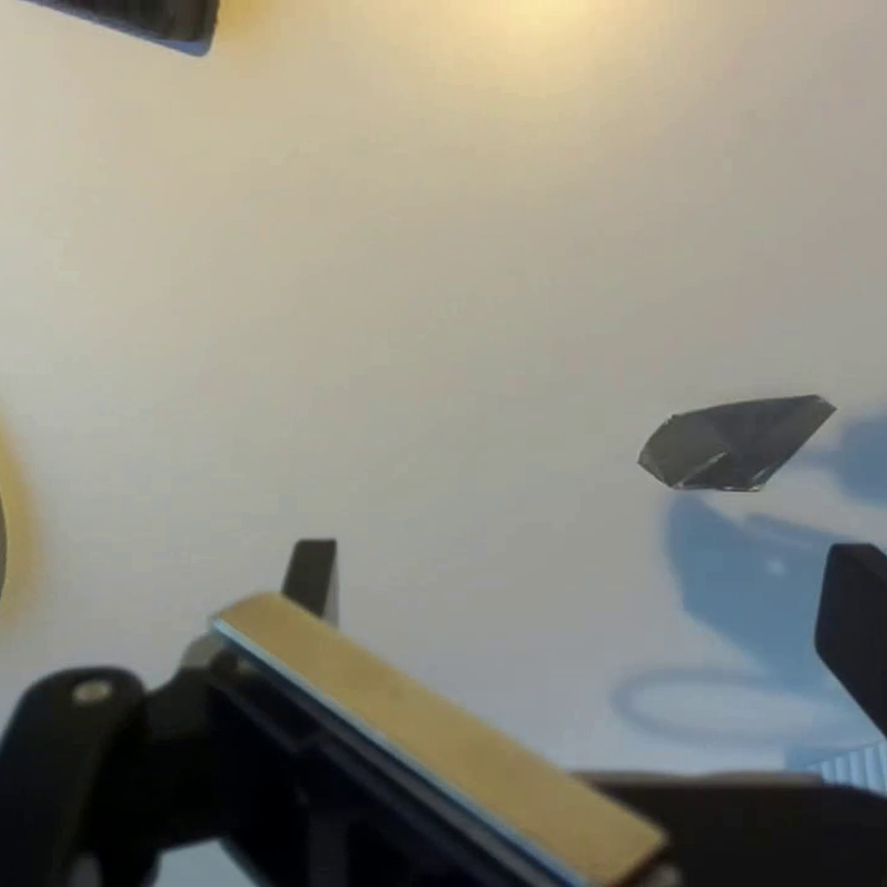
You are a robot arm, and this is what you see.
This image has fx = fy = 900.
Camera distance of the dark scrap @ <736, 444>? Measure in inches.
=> 13.9
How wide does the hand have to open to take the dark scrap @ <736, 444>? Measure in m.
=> 0.037
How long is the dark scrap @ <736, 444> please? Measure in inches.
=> 2.6
